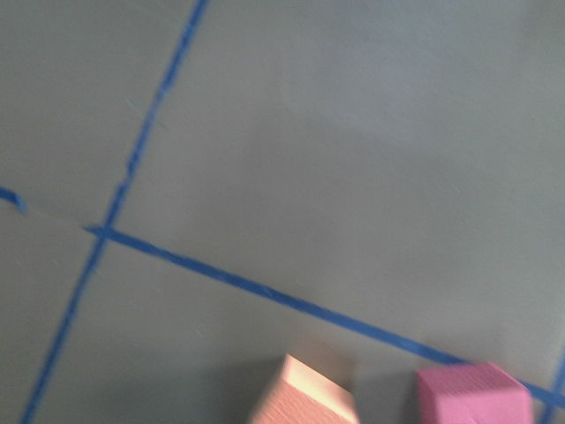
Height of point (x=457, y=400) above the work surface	5.8 cm
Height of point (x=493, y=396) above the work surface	5.9 cm
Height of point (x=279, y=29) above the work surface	0.0 cm
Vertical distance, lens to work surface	34.6 cm
